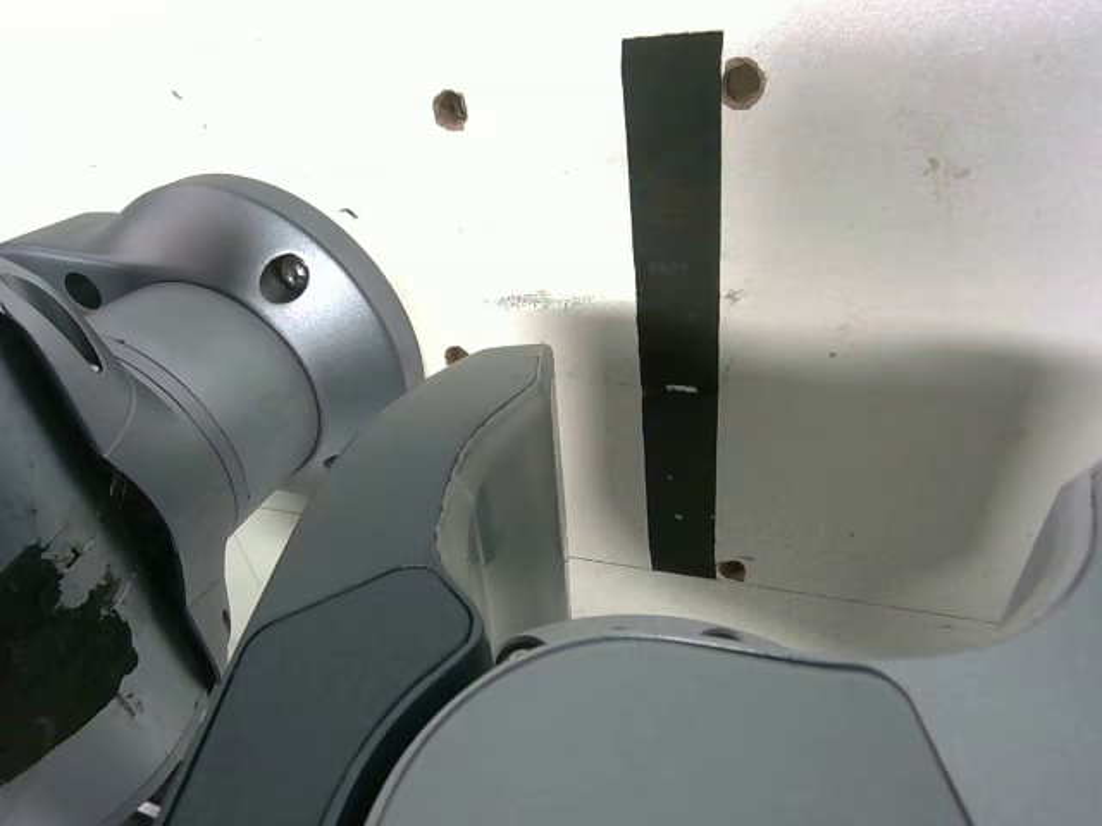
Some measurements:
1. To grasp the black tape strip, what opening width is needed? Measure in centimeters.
1.9
